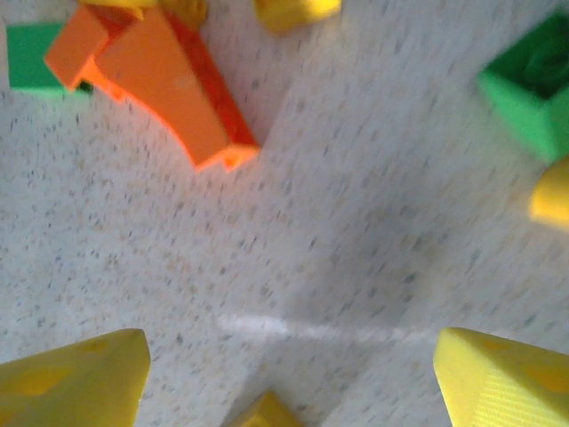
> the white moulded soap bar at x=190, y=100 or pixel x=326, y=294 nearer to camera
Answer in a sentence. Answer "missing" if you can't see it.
missing
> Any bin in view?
no
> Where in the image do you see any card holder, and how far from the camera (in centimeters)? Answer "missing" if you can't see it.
missing
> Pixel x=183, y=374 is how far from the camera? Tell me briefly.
19.0cm from the camera.
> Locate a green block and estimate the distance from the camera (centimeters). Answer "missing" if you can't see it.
x=532, y=96, 10.7cm
